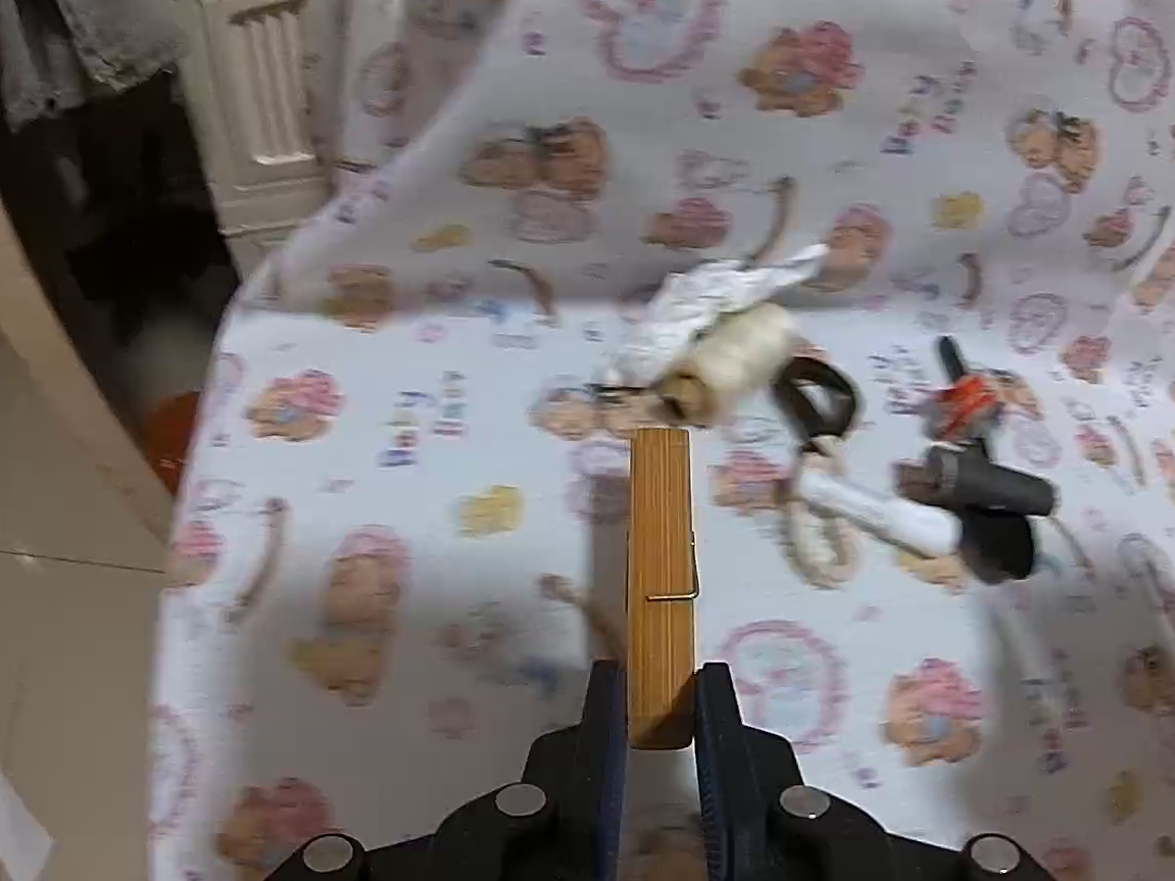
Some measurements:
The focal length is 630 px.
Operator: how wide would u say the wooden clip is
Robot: 1.5 centimeters
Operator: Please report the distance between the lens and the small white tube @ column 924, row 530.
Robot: 17.2 centimeters
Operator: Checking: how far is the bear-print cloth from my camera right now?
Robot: 11.8 centimeters
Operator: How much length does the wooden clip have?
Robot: 7.0 centimeters
